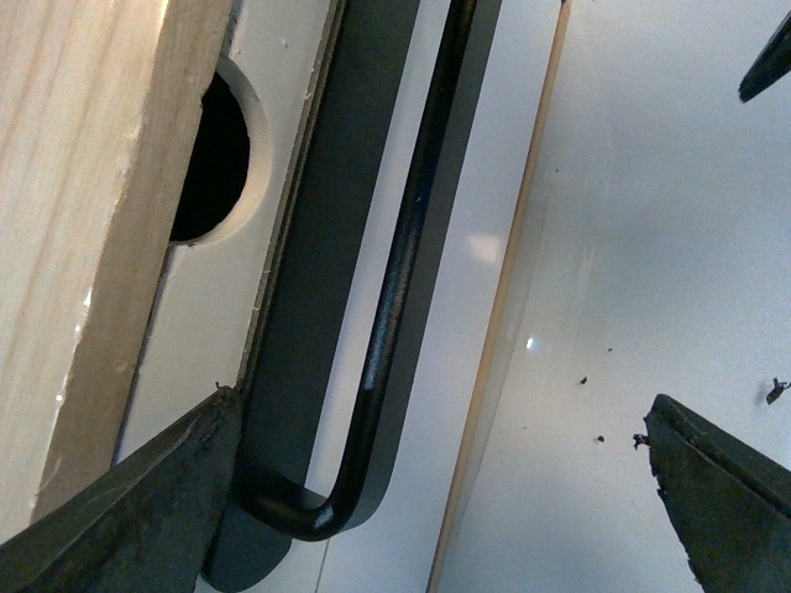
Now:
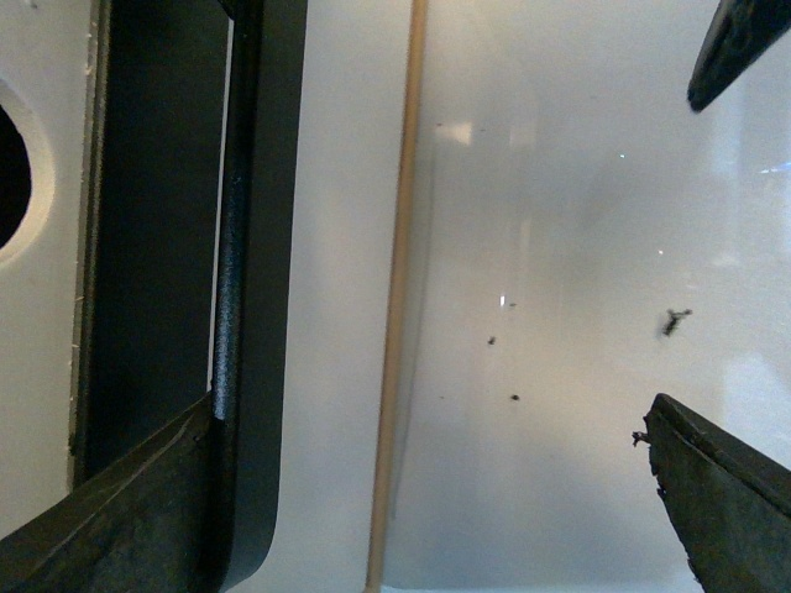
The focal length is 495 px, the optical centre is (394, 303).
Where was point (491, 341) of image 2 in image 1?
[583, 381]
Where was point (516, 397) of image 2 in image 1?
[601, 438]
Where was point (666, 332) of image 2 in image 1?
[768, 400]
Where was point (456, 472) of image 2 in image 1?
[529, 502]
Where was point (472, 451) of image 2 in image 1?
[548, 484]
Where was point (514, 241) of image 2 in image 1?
[619, 290]
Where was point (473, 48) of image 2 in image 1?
[601, 106]
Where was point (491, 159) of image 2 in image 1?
[605, 210]
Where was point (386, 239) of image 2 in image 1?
[495, 269]
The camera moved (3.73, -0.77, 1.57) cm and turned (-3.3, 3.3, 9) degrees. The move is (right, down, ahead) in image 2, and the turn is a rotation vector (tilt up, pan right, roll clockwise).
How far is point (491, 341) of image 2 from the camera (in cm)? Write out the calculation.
Same point in image 1: (583, 381)
Lens distortion: small
Corrected for the turn = (583, 381) rotated by (3.3, -3.3, -9) degrees = (557, 323)
Parallax in x = 557 - 491 = 66 px
Pixels from centre = 557 - 394 = 163 px
Depth = (focal length · move right - pixels from centre · move ahead) / parallax = (495 · 3.73 - 163 · 1.57) / 66 = (1846.35 - 255.91) / 66 = 1590.44 / 66 = 24.1 cm
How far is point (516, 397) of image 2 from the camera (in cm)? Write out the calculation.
Same point in image 1: (601, 438)
Lens distortion: small
Corrected for the turn = (601, 438) rotated by (3.3, -3.3, -9) degrees = (582, 375)
Parallax in x = 582 - 516 = 66 px
Pixels from centre = 582 - 394 = 188 px
Depth = (focal length · move right - pixels from centre · move ahead) / parallax = (495 · 3.73 - 188 · 1.57) / 66 = (1846.35 - 295.16) / 66 = 1551.19 / 66 = 23.5 cm
